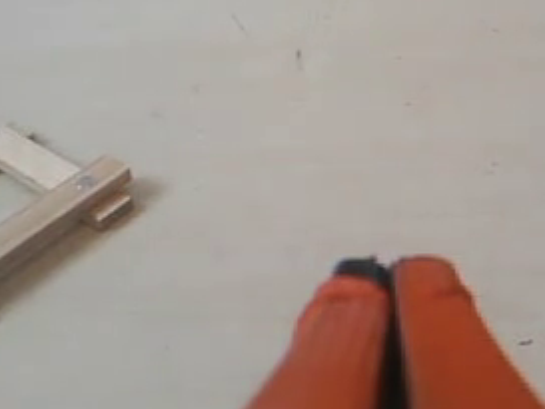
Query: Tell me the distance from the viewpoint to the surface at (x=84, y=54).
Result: 57.8 cm
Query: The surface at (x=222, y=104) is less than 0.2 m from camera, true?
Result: no
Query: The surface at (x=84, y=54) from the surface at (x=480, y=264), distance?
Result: 28.8 cm
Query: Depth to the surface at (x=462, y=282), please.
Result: 38.4 cm
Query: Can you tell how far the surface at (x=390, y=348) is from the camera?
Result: 9.8 cm
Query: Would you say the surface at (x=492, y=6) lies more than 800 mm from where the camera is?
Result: no
